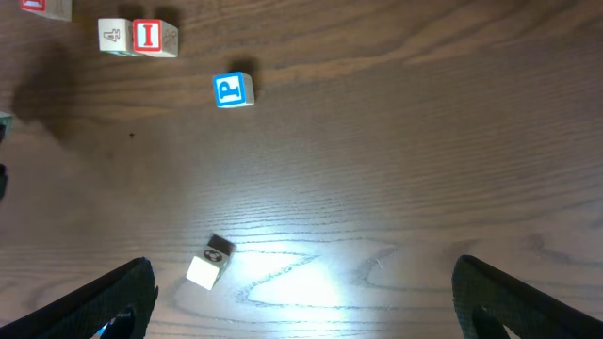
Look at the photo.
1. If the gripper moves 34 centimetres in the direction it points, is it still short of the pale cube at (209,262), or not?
No.
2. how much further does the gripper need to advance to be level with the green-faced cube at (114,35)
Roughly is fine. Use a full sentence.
Only counting the approach direction, the green-faced cube at (114,35) is forward of the fingertip plane by 25 centimetres.
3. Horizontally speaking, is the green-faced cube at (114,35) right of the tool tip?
No.
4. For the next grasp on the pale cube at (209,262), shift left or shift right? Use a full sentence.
Relative to the gripper, the pale cube at (209,262) is on the left.
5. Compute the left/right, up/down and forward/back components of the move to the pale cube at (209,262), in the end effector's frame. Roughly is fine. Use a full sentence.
You'd move 10 centimetres to the left, 16 centimetres down and 18 centimetres forward.
